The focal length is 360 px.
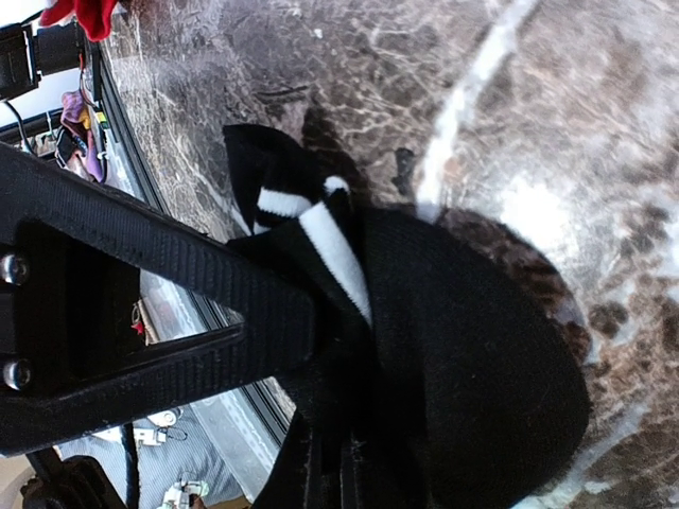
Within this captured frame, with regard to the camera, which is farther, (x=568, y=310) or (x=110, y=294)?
(x=110, y=294)

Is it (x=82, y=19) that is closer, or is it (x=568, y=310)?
(x=568, y=310)

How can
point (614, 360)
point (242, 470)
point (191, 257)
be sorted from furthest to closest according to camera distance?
point (242, 470) > point (191, 257) > point (614, 360)

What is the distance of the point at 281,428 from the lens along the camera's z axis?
17.9cm

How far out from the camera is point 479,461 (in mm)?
54

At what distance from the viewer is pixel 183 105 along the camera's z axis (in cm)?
13.2

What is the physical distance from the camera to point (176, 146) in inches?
6.05

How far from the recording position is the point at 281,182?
0.232 feet

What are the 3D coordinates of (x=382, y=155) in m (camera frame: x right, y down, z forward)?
(0.009, -0.018, 0.063)

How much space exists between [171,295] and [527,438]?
274 millimetres

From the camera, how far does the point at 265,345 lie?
0.07m

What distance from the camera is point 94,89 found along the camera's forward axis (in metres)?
0.31

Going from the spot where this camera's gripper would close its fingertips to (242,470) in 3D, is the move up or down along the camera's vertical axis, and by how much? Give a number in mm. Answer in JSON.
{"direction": "down", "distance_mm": 219}

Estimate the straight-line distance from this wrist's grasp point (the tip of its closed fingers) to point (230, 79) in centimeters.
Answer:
10.7

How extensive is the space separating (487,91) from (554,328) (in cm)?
3.5

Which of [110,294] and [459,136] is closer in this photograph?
[459,136]

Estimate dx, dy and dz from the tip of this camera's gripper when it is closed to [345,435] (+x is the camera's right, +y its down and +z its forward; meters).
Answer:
(0.003, -0.013, -0.021)

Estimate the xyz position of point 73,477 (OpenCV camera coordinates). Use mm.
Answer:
(-80, 70, 79)

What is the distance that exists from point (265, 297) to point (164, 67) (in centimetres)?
13.0

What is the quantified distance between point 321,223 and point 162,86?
0.13 metres

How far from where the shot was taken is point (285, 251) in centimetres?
7.0

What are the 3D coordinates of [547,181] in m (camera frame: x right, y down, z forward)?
(0.029, -0.009, 0.041)

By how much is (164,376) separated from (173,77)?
0.408ft

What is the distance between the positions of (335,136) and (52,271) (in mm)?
67

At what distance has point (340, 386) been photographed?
0.07 meters

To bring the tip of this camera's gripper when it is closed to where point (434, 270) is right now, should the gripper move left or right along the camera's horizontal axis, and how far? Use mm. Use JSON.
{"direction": "right", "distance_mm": 17}

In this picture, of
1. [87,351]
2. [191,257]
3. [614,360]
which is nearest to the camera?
[614,360]
